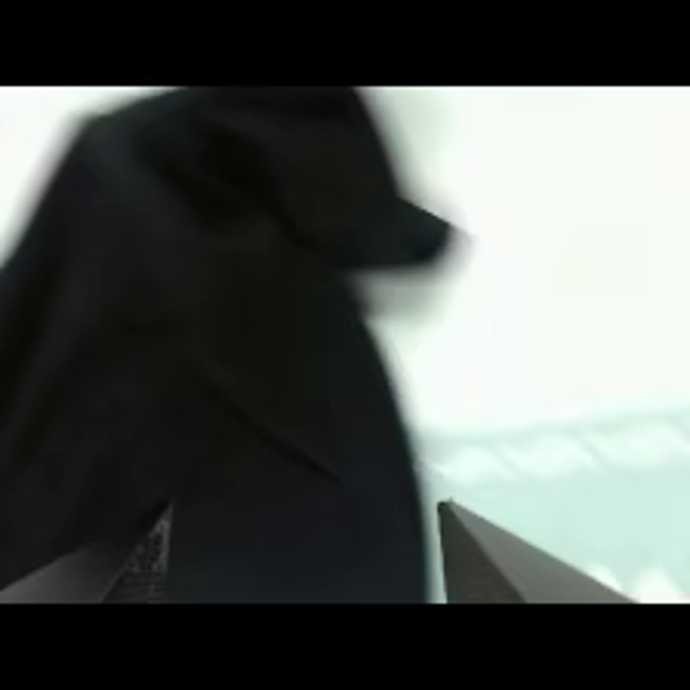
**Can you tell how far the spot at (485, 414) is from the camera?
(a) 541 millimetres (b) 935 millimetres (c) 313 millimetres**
c

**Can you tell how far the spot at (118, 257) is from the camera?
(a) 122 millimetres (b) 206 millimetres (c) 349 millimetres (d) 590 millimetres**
c

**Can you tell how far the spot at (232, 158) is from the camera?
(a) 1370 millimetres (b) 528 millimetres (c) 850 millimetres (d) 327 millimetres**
d

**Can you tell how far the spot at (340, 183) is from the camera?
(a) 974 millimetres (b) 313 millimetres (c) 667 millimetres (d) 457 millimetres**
b

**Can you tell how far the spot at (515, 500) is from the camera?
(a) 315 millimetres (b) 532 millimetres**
a

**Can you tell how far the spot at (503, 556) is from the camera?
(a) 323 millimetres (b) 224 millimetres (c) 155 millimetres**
c

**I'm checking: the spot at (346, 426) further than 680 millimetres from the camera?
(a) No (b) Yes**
a

